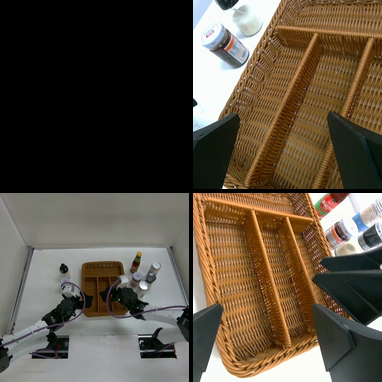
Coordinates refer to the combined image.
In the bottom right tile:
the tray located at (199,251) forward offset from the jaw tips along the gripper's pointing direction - 9.6 centimeters.
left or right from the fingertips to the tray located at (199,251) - Left.
